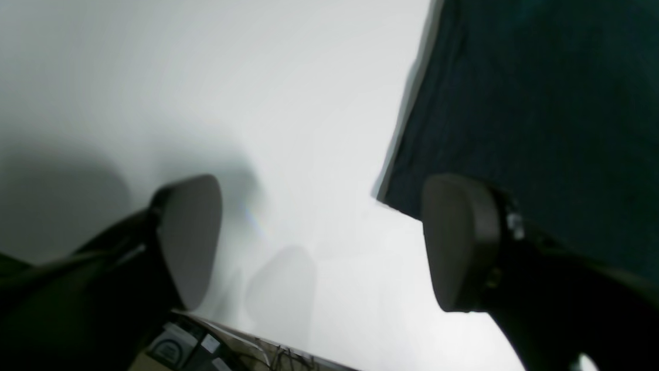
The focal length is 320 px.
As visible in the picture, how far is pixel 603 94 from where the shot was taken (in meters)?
0.257

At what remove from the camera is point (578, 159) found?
23.7cm

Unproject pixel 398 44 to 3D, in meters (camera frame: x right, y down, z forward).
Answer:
(0.050, -0.102, 0.236)

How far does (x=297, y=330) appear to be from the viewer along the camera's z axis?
0.174 metres

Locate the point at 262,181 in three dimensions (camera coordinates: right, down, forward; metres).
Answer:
(-0.041, -0.003, 0.194)

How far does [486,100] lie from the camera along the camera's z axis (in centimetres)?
23.6

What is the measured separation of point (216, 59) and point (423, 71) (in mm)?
143

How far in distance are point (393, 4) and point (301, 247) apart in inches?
7.60

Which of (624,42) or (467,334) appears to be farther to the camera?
(624,42)

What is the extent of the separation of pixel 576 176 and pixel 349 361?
0.682 feet

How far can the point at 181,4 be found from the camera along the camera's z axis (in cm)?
21.7

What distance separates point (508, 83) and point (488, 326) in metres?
0.175

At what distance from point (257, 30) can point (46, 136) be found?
0.144 m

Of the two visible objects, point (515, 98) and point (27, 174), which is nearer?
point (27, 174)

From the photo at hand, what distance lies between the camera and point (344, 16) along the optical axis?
23.5 cm

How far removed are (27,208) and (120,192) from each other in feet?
0.157

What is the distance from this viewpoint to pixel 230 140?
19.8 centimetres

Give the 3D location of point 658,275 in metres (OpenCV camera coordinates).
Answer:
(0.237, 0.064, 0.224)

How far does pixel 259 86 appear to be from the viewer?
0.210 m

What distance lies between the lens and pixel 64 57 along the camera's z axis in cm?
19.5
